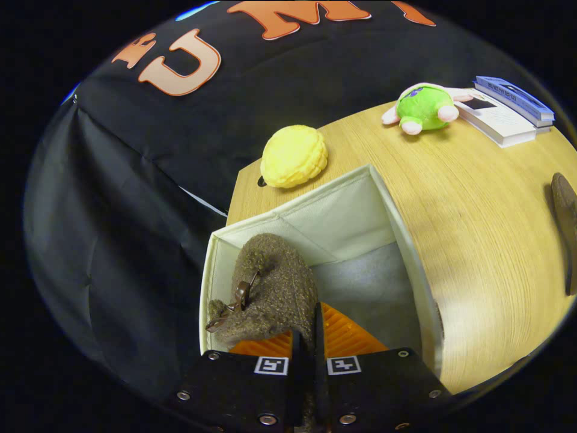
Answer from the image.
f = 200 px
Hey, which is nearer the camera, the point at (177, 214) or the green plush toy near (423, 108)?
green plush toy near (423, 108)
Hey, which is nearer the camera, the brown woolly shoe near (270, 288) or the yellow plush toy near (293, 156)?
brown woolly shoe
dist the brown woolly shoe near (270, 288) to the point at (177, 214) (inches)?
27.5
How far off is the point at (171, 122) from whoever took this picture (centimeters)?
54.9
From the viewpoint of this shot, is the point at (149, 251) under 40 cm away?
no
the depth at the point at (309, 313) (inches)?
4.4
